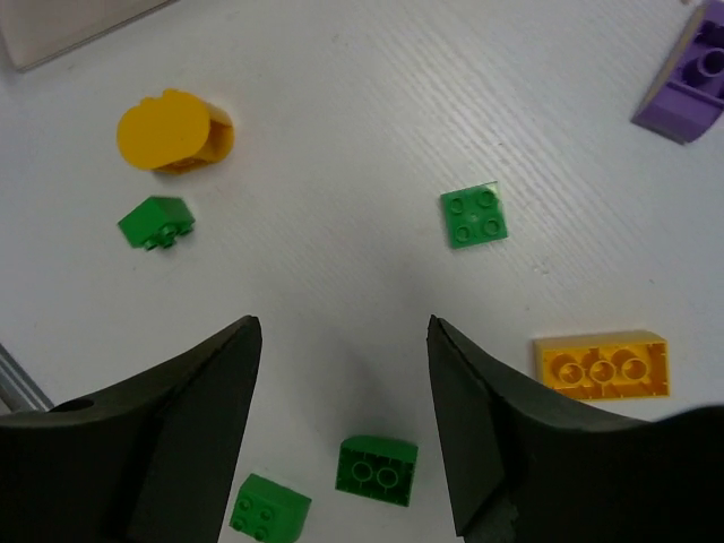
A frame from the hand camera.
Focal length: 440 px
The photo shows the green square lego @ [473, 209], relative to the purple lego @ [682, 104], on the left.
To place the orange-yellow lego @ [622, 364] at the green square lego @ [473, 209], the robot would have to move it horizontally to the left in the image.
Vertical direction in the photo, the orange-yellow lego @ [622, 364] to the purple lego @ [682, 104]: up.
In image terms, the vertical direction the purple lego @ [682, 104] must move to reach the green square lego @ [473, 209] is down.
